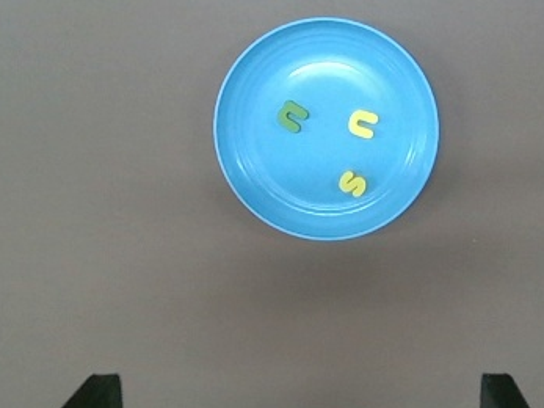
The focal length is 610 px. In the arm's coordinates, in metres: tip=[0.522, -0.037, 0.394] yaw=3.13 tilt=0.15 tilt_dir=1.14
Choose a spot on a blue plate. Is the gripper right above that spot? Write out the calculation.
Blue plate: at (325, 110)
Going straight down, the gripper lands at: (356, 130)
Gap right in the image ~ -0.027 m
Gap up in the image ~ 0.018 m
Image right, in the arm's axes = (cos(yaw), sin(yaw)) = (cos(3.13), sin(3.13)) = (-1.000, 0.012)
Image up, in the arm's axes = (-sin(yaw), cos(yaw)) = (-0.012, -1.000)
Move = gap right * image right + gap up * image up = -0.027 * (-1.000, 0.012) + 0.018 * (-0.012, -1.000) = (0.027, -0.018) m
Target = tip + move = (0.522, -0.037) + (0.027, -0.018) = (0.549, -0.055) m
Distance to move = sqrt(0.027**2 + (-0.018)**2) = 0.032 m
Lined up (within 0.02 m)? 0.032 >= 0.02, so no
